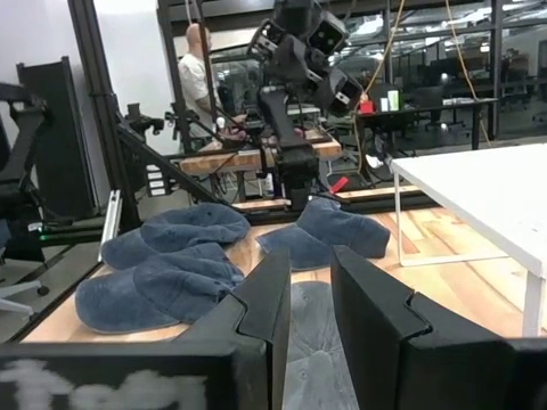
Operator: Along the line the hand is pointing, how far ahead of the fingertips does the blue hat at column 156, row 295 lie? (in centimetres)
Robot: 29.2
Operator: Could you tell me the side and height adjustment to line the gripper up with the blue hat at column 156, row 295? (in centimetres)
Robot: left 16.8; down 21.5
